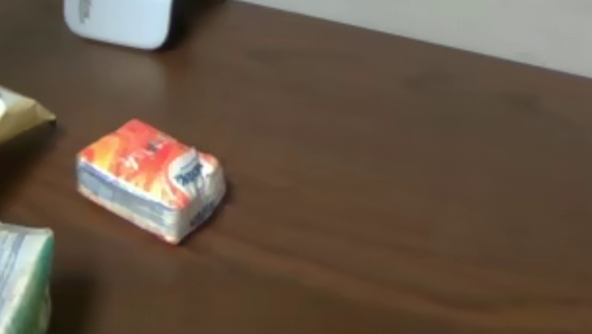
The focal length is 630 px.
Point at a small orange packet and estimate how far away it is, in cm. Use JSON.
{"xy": [150, 179], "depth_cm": 33.3}
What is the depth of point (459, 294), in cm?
33.8
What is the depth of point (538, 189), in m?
0.434
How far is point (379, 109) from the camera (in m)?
0.494
